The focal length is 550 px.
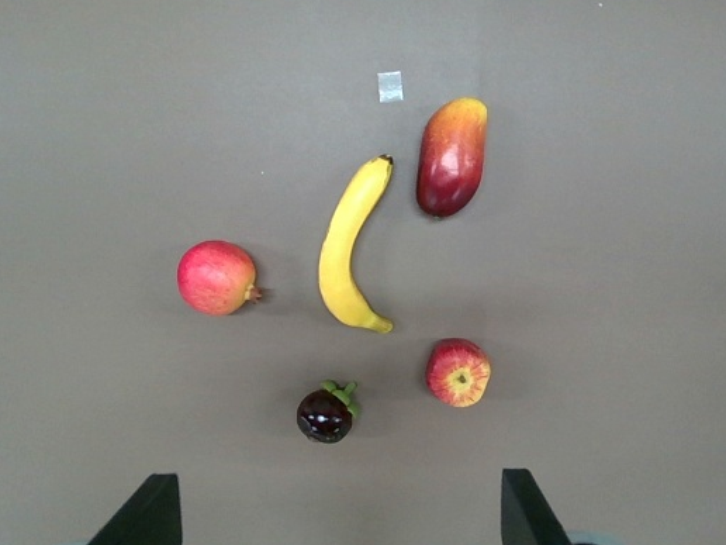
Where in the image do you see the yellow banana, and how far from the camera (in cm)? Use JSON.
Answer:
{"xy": [351, 242], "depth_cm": 56.9}

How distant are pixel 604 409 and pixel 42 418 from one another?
659 millimetres

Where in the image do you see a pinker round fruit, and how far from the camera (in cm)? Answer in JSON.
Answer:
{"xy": [217, 278], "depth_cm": 54.1}

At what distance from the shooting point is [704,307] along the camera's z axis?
0.595m

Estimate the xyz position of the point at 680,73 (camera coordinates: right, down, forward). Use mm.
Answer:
(329, -206, 554)

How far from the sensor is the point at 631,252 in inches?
23.14

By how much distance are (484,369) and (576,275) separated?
15.2 centimetres

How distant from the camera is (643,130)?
1.854ft

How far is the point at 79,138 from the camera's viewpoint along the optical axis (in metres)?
0.589

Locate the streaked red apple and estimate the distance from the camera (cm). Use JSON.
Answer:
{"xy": [459, 372], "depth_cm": 55.3}

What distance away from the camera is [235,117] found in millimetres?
579

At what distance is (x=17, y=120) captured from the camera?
0.588 meters

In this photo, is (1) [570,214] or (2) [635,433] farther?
(2) [635,433]

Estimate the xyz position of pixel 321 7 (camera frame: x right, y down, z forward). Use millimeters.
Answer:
(-42, -269, 557)

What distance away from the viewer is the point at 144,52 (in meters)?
0.571

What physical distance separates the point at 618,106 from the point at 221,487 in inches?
24.51

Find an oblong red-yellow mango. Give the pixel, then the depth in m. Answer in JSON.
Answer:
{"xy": [453, 154], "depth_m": 0.524}

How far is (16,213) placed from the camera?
60.6cm

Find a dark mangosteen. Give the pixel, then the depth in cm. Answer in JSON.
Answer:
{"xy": [324, 411], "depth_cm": 57.5}

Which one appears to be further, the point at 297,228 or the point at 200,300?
the point at 297,228

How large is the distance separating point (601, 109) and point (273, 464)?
54.1 centimetres
